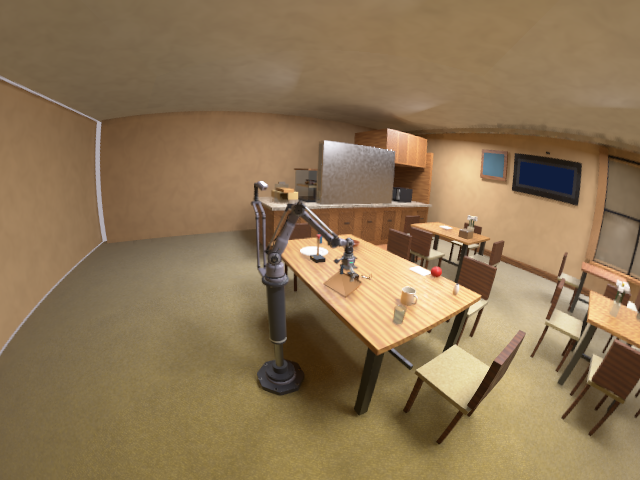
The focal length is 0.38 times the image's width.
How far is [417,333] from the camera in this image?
1.204m

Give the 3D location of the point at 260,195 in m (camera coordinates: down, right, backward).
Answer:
(-1.148, -1.535, -6.040)

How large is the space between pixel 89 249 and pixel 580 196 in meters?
10.419

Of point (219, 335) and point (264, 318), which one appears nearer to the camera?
point (219, 335)

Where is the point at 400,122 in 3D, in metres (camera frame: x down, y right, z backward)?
(-3.146, 2.155, -5.708)

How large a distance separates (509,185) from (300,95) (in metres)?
4.899

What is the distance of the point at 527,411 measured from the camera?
1.059 meters

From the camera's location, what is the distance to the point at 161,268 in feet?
11.314

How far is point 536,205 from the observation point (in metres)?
3.641

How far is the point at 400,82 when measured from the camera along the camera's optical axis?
9.836 feet

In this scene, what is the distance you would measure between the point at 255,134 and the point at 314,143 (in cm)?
166.0

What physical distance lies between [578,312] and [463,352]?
3271mm

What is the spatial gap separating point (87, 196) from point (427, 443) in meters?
6.960

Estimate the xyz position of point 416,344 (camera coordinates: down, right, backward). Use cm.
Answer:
(103.2, 95.3, -210.7)

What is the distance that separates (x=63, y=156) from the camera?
246.8cm

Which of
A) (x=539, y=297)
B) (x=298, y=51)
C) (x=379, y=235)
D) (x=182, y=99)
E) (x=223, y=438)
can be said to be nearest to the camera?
(x=223, y=438)

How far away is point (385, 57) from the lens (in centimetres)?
226.2

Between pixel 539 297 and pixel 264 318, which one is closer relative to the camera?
pixel 264 318

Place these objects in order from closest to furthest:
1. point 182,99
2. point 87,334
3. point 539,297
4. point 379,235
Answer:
point 87,334, point 539,297, point 182,99, point 379,235

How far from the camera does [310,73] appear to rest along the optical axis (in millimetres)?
2976

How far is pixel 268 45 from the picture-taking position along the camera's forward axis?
208.1cm

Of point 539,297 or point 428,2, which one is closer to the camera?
point 428,2

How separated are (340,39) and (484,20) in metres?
1.483
